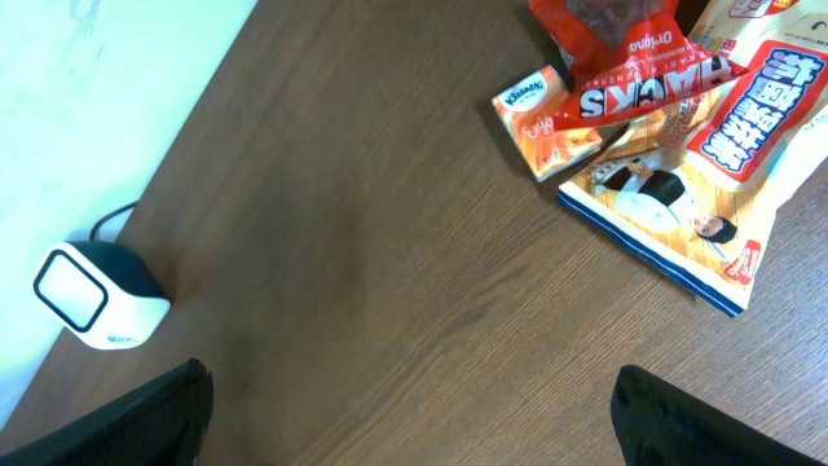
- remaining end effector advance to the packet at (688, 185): 7.2 in
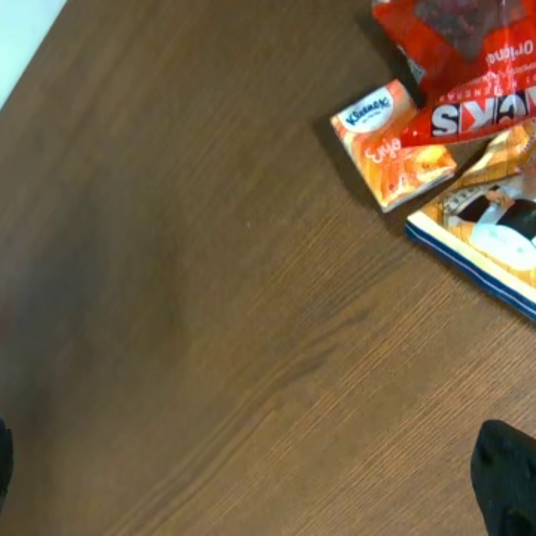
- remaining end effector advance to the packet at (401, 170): 9.4 in
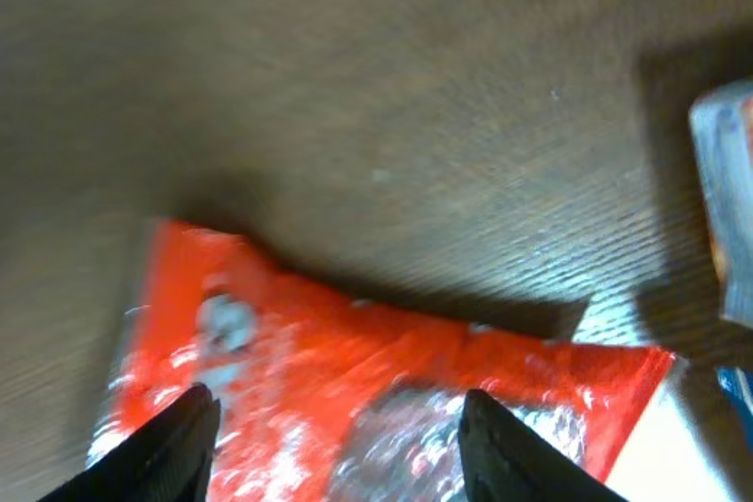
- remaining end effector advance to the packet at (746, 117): 2.3 in
